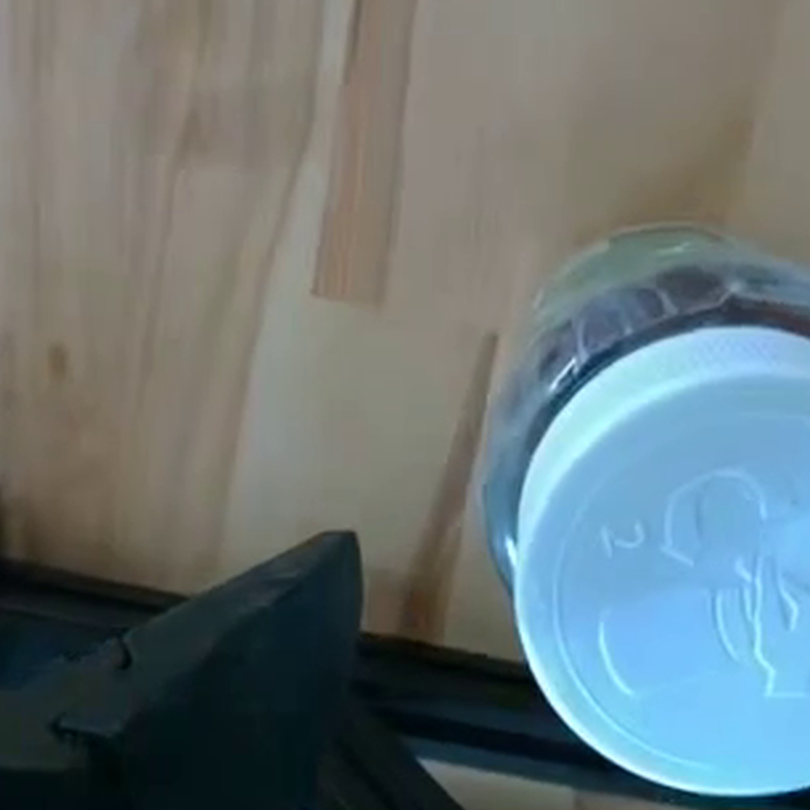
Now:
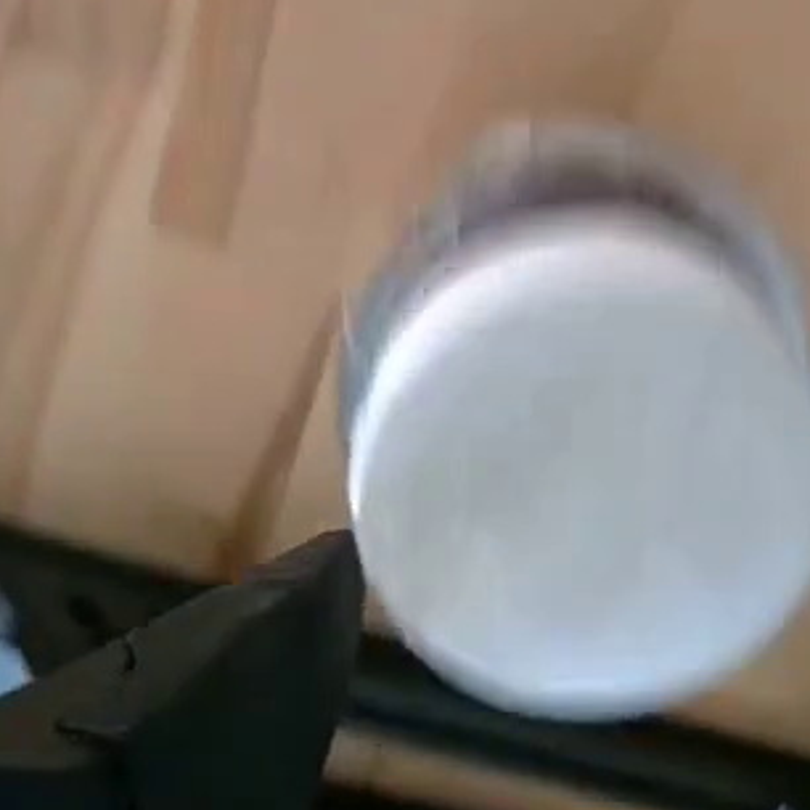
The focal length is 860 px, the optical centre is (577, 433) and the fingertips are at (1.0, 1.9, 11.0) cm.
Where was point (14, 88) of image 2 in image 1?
[188, 188]
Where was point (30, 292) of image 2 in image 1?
[212, 374]
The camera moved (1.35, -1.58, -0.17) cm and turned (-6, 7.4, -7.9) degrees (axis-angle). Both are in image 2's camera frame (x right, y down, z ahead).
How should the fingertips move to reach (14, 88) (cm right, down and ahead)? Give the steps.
Match in image 1: (188, 188)
Lens distortion: small
With the camera's turn undone = (188, 188) rotated by (6, -7.4, 7.9) degrees = (75, 0)
Disparity in y = 0 - 88 = -88 px
Pixels from centre = 0 - 433 = -433 px
Depth = (focal length * move down - pixels from centre * move ahead) / disparity = (860 * (-1.58) - (-433) * (-0.17)) / (-88) = (-1358.8 - 73.61) / (-88) = -1432.41 / (-88) = 16.3 cm
Right of the camera ~ -10.9 cm
Down from the camera ~ -6.6 cm
Offset = (right, down, depth) - fingertips = (-10.9, -6.6, 16.3) - (1.0, 1.9, 11.0) = (-11.9, -8.5, 5.3) cm
Is that point where the fingertips would close? no
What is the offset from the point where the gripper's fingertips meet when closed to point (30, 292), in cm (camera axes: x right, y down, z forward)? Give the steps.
Match in image 1: (212, 374)
Lens distortion: small
With the camera's turn undone = (212, 374) rotated by (6, -7.4, 7.9) degrees = (85, 213)
Disparity in y = 213 - 292 = -79 px
Pixels from centre = 213 - 433 = -220 px
Depth = (focal length * move down - pixels from centre * move ahead) / disparity = (860 * (-1.58) - (-220) * (-0.17)) / (-79) = (-1358.8 - 37.4) / (-79) = -1396.2 / (-79) = 17.7 cm
Right of the camera = (x - centre x) * depth / focal length = (30 - 577) * 17.7 / 860 = -11.3 cm
Down from the camera = (y - centre y) * depth / focal length = (292 - 433) * 17.7 / 860 = -2.9 cm
Offset = (right, down, depth) - fingertips = (-11.3, -2.9, 17.7) - (1.0, 1.9, 11.0) = (-12.3, -4.8, 6.7) cm
Is that point where the fingertips would close? no
